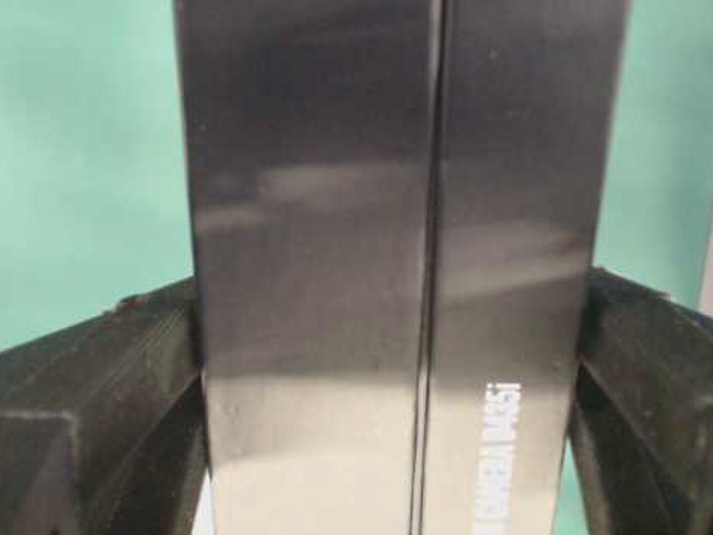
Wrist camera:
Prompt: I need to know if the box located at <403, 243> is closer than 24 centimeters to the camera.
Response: yes

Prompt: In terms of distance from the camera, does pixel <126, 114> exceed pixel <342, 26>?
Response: yes

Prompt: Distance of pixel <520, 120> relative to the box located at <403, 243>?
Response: 2.1 centimeters

